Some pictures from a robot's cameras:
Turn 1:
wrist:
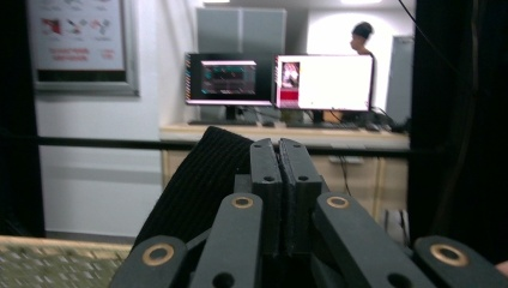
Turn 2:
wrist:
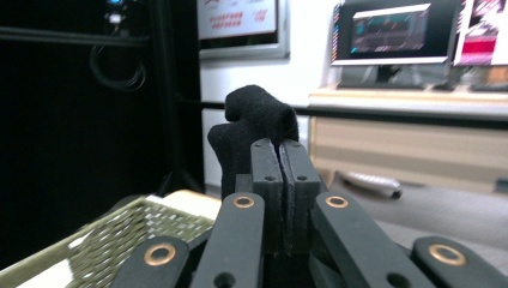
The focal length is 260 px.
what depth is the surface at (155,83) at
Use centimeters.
149.2 cm

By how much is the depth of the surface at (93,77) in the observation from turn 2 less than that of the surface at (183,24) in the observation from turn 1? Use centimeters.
49.4 cm

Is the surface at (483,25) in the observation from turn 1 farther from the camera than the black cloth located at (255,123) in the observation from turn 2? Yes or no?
yes

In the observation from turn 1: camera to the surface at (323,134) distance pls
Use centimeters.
135.2 cm

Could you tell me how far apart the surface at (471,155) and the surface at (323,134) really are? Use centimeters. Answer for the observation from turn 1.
60.3 cm

